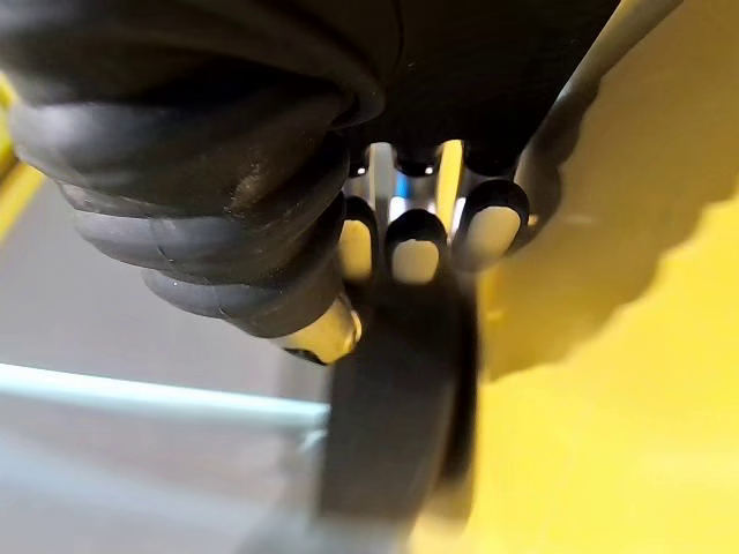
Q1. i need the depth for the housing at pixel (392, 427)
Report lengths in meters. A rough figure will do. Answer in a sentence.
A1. The camera's distance to the housing at pixel (392, 427) comes out to 0.15 m.

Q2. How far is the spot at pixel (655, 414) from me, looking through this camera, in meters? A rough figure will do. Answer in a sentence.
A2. The scene depth at the spot at pixel (655, 414) is 0.13 m.

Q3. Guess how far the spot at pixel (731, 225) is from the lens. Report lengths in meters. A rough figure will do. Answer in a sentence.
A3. Judging by eye, the spot at pixel (731, 225) is 0.12 m from the camera.

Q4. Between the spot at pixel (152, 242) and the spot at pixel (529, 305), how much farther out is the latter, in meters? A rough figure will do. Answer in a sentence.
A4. Compared with the spot at pixel (152, 242), the spot at pixel (529, 305) is farther from the lens by 0.10 m.

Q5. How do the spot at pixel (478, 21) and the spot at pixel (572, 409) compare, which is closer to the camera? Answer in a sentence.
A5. From the camera's viewpoint, the closer of the spot at pixel (478, 21) and the spot at pixel (572, 409) is the spot at pixel (478, 21).

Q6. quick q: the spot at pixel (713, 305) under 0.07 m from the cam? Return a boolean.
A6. false

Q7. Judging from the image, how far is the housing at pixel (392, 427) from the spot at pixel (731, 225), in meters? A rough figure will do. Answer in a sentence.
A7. distance from the housing at pixel (392, 427) to the spot at pixel (731, 225) is roughly 0.15 m

